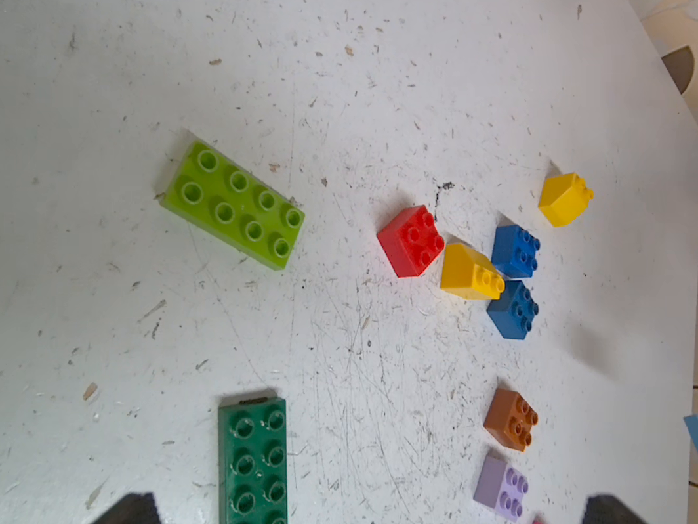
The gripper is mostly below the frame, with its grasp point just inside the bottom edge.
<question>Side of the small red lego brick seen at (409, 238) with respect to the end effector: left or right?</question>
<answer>Right.</answer>
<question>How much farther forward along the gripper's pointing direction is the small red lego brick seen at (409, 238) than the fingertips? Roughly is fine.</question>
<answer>18 cm.</answer>
